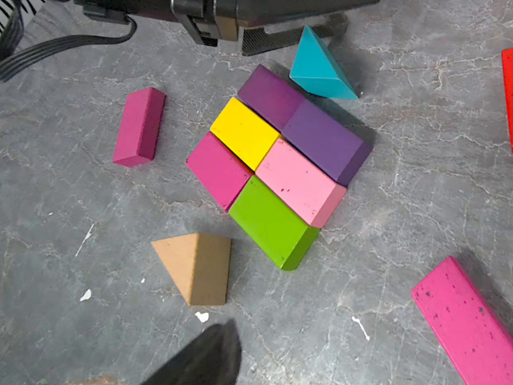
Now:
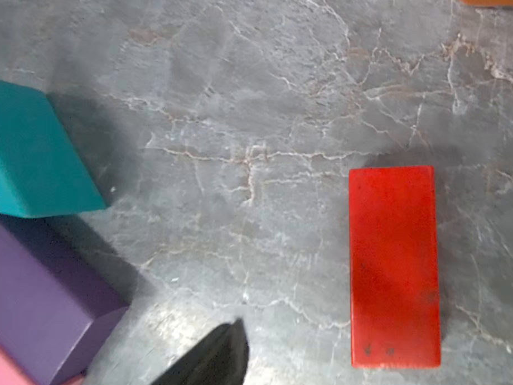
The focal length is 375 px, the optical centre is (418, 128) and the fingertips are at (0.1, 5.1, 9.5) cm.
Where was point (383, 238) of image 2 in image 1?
out of view
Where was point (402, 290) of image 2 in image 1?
out of view
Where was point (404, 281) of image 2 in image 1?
out of view
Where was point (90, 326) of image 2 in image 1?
[360, 145]
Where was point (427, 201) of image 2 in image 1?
out of view
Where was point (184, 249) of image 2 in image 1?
[402, 117]
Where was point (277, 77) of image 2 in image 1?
[452, 24]
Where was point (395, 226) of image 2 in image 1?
out of view
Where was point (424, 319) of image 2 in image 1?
out of view
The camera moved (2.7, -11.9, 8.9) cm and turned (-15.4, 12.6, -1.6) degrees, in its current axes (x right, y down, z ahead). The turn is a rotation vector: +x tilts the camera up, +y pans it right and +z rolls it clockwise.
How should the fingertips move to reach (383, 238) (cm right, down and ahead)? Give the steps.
Match in image 1: out of view, so can't triangulate
Estimated depth ≈ 12.6 cm
Right of the camera ≈ -1.2 cm
Down from the camera ≈ 3.5 cm
Offset = (right, down, depth) - fingertips = (-1.2, 3.5, 12.6) - (0.1, 5.1, 9.5) = (-1.3, -1.6, 3.1) cm
Between the fingers? no
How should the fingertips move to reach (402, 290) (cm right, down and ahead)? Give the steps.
Match in image 1: out of view, so can't triangulate
Estimated depth ≈ 12.3 cm
Right of the camera ≈ -0.5 cm
Down from the camera ≈ 5.0 cm
Offset = (right, down, depth) - fingertips = (-0.5, 5.0, 12.3) - (0.1, 5.1, 9.5) = (-0.6, -0.1, 2.8) cm
Between the fingers? no
